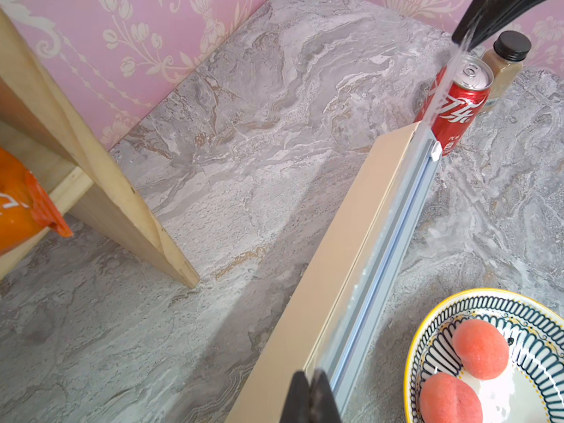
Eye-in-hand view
**The point at (507, 178) vs the red can at (457, 110): is the first one farther from the camera?**
Yep.

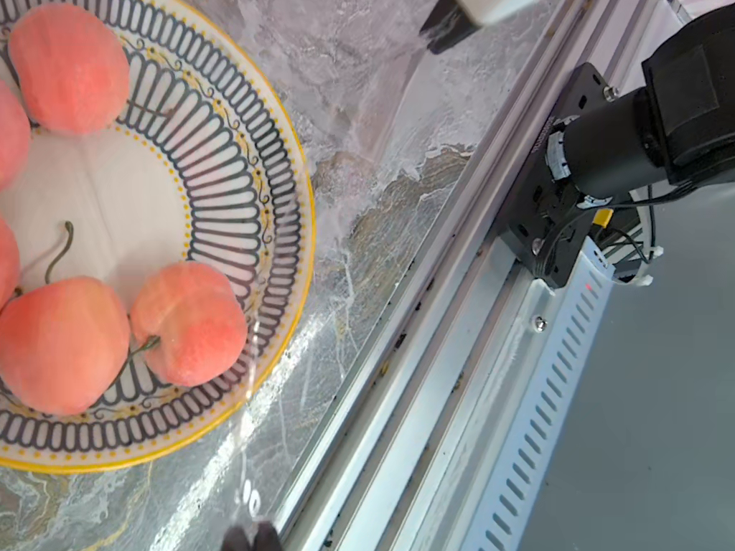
**The plate at (223, 150) vs the point at (37, 267): is the first one farther from the camera?**
Yep.

